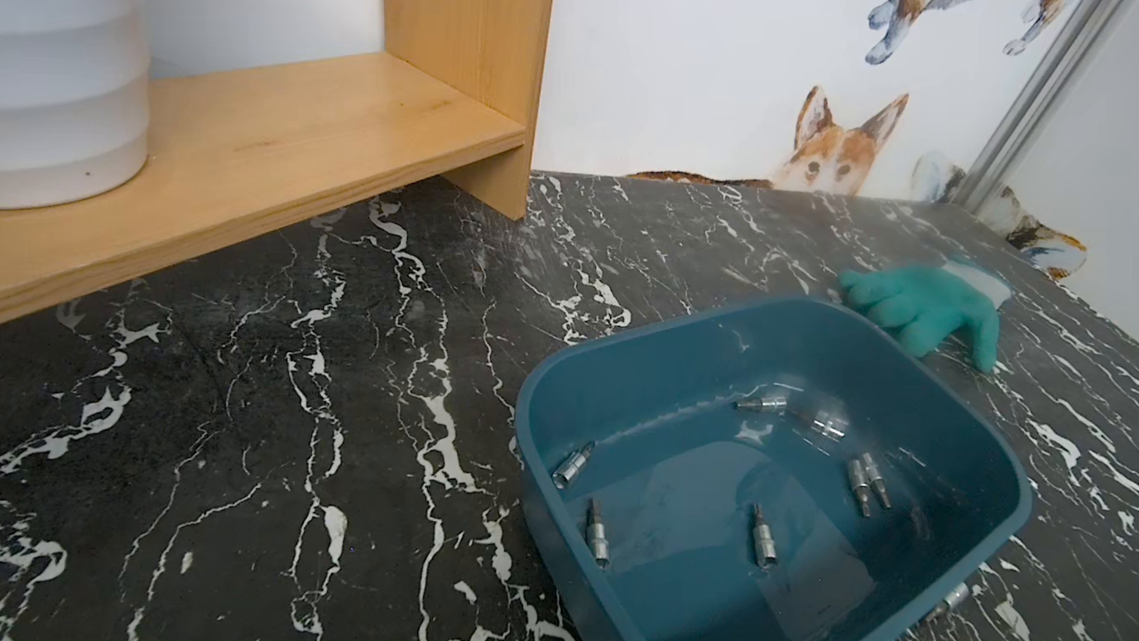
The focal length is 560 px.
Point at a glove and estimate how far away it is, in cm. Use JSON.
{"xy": [919, 301], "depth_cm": 49.1}
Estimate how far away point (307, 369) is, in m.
0.305
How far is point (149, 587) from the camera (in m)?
0.214
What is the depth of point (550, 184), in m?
0.517
